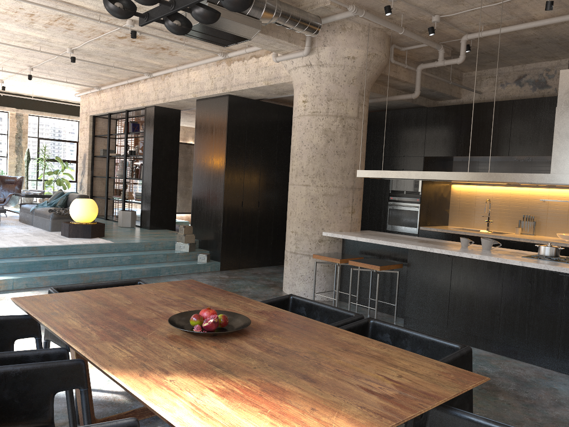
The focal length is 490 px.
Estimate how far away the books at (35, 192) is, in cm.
1084.4
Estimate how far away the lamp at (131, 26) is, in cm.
673.1
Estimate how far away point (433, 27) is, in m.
6.213
